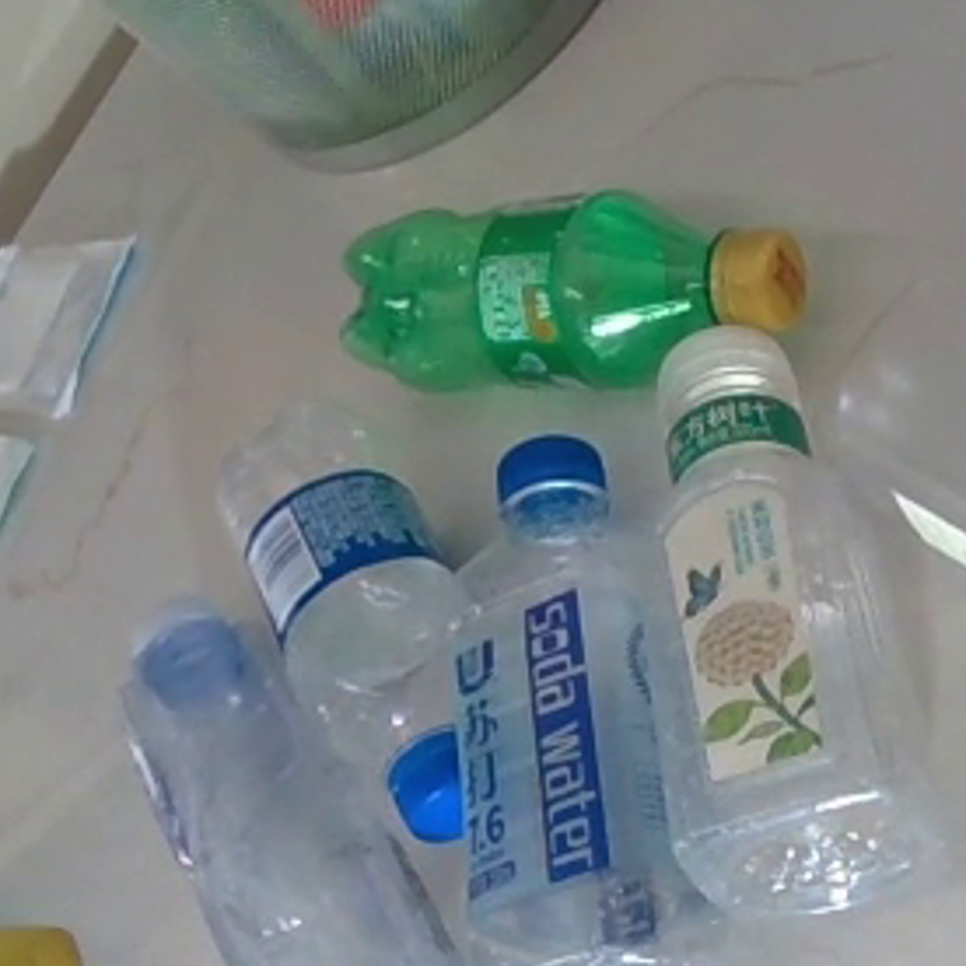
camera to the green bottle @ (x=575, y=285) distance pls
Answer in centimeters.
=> 40.6 cm
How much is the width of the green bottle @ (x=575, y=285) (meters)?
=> 0.054 m
